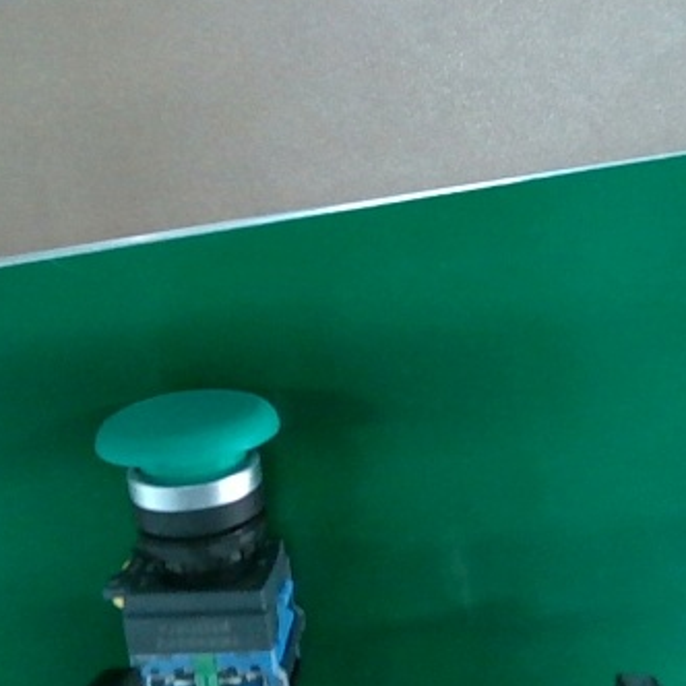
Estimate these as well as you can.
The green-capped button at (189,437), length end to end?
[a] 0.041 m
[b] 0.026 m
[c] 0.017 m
[a]
